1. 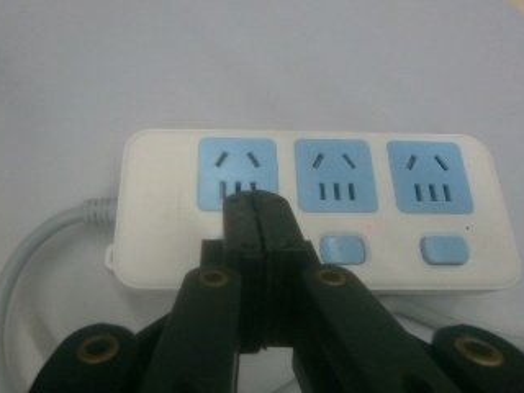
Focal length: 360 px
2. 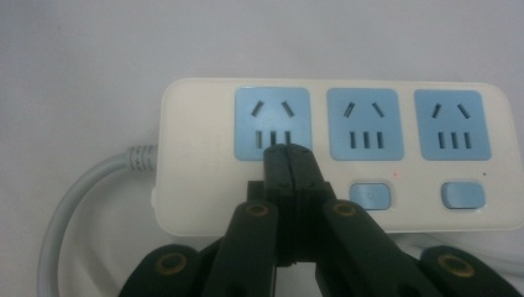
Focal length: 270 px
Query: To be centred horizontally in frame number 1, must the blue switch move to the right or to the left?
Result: left
